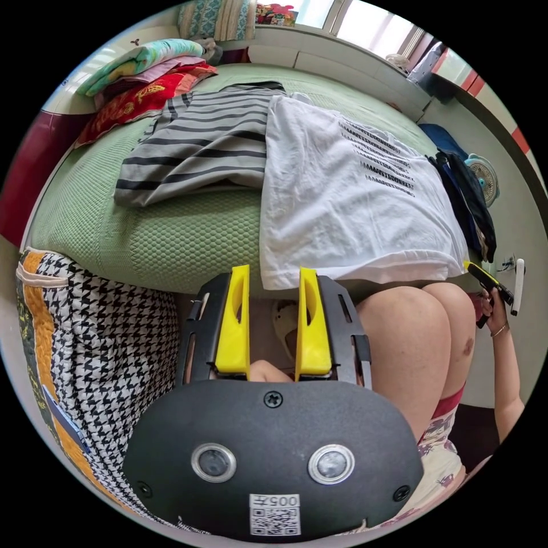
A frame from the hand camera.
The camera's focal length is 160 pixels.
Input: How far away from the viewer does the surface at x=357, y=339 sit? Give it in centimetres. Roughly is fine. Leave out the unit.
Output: 7
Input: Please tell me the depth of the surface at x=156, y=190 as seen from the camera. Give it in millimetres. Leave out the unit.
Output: 151
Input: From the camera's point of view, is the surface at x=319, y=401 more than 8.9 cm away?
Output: no
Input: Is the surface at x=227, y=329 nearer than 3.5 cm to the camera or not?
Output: no
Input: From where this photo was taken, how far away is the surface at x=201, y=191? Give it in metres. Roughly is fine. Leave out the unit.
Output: 0.17
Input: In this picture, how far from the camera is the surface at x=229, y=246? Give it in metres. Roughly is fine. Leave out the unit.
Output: 0.19
